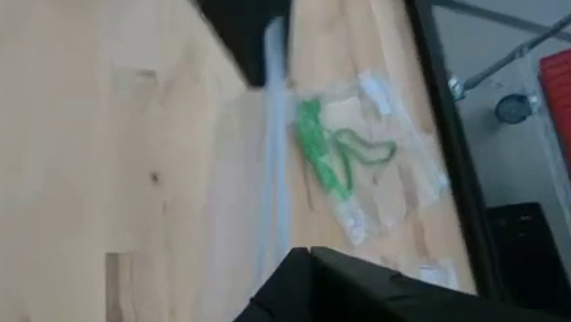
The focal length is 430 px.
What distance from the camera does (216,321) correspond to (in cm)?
31.3

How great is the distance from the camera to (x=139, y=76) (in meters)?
0.361

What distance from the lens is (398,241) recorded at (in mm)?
417

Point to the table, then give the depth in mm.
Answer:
(81, 123), 324 mm

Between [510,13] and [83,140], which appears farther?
[510,13]

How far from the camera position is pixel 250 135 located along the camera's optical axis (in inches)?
15.29

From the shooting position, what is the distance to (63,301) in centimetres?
27.3

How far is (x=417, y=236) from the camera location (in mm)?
431

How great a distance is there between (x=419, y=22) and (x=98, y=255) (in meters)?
0.455

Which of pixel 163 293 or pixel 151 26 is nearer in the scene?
pixel 163 293

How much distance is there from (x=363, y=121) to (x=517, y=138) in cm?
161.3

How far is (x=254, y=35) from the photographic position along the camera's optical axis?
122 millimetres

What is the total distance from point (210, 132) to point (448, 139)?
0.276 meters

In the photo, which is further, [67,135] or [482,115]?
[482,115]

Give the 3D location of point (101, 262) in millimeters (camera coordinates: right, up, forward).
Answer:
(-132, -73, 293)

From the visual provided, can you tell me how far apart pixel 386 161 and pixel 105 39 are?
0.292m

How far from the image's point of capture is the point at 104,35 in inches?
14.20

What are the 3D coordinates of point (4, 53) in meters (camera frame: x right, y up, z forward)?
(-0.215, 0.082, 0.318)
